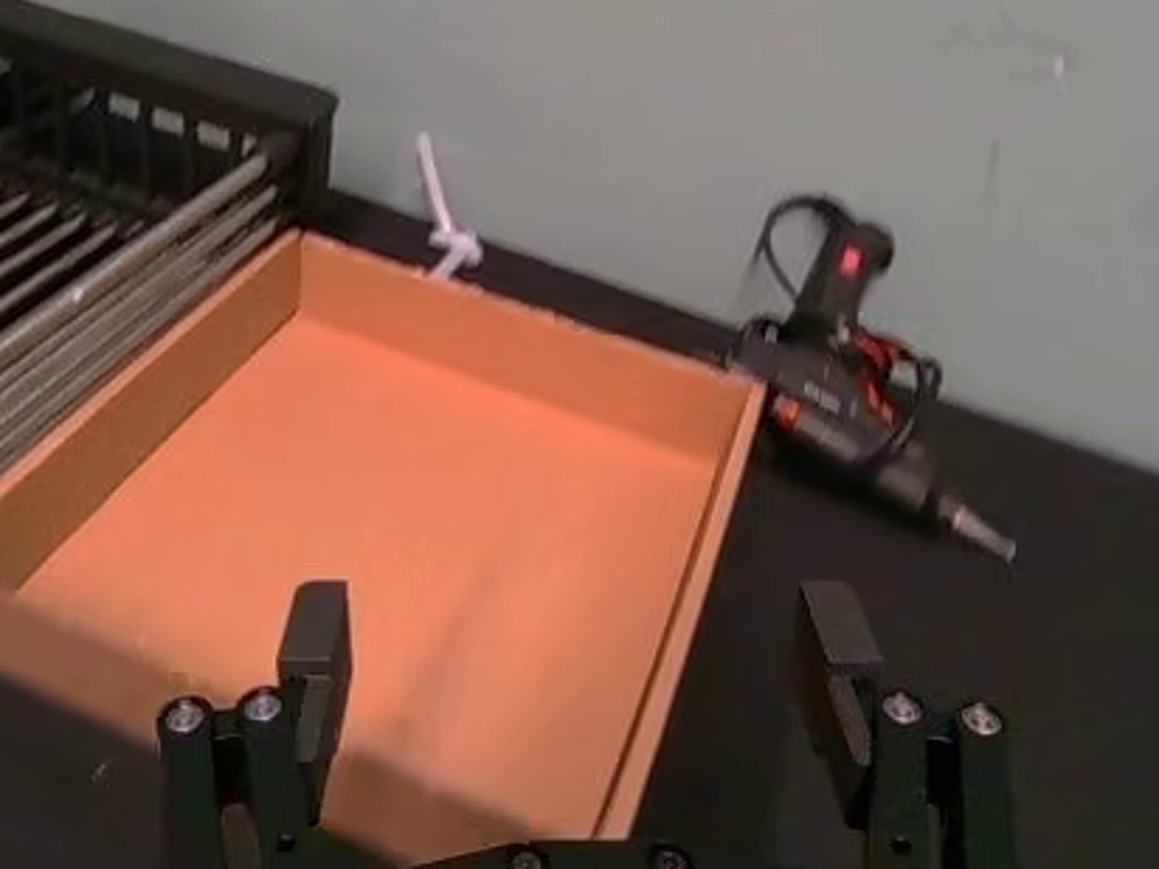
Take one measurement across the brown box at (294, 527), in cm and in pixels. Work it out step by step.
Physical span: about 20.1 cm
Edge pixels: (42, 444), (683, 656)
Span in the image = sqrt((683 - 42)^2 + (656 - 444)^2) = 675 px
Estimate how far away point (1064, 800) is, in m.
0.33
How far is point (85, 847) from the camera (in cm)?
27.7
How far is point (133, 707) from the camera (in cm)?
29.8
